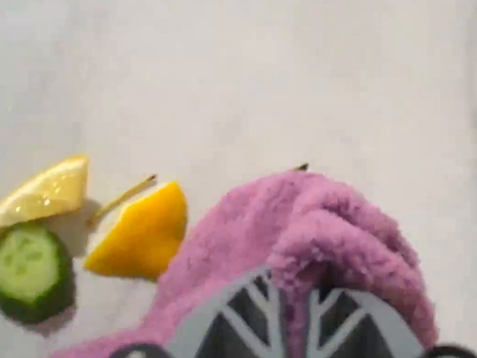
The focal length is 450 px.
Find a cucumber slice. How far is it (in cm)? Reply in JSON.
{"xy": [24, 271], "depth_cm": 12.1}
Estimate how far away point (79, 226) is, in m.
0.141
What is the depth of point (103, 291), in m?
0.135
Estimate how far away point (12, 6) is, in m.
0.166
